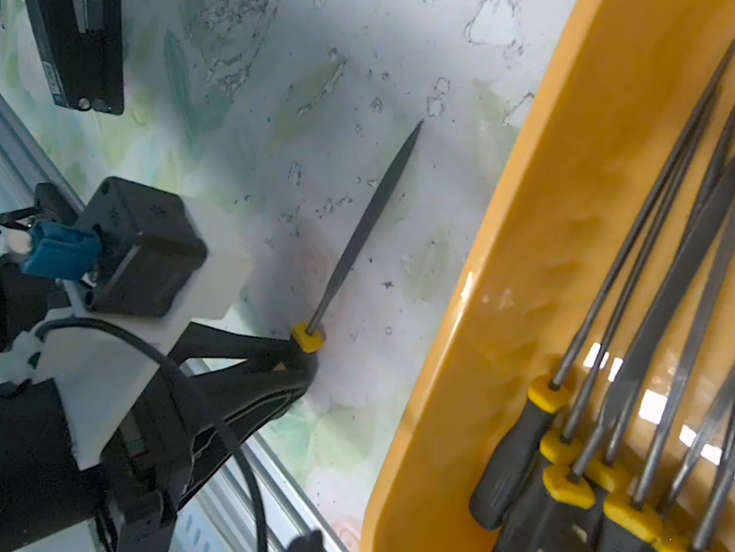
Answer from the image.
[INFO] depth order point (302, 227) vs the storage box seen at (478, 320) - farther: Point (302, 227).
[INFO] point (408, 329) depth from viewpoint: 254 mm.
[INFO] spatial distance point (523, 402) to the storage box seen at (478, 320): 63 mm.
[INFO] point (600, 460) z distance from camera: 188 mm.
